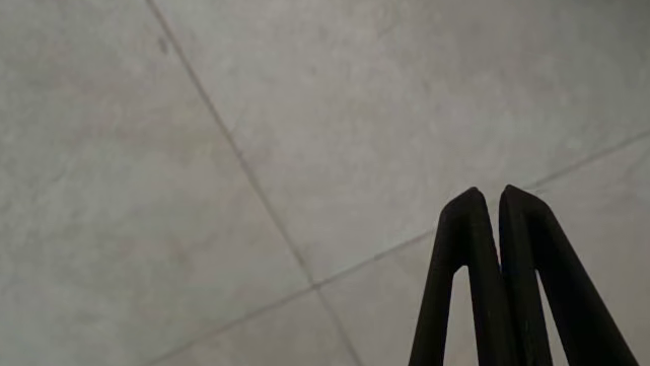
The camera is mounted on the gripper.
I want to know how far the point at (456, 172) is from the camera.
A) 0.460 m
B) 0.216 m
A
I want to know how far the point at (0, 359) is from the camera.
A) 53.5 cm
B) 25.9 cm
A
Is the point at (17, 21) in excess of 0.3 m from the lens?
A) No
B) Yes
B
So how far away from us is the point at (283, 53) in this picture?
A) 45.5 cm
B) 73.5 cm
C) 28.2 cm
A
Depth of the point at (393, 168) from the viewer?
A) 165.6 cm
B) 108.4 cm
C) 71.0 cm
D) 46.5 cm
D
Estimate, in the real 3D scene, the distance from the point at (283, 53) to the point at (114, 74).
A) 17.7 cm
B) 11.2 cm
B
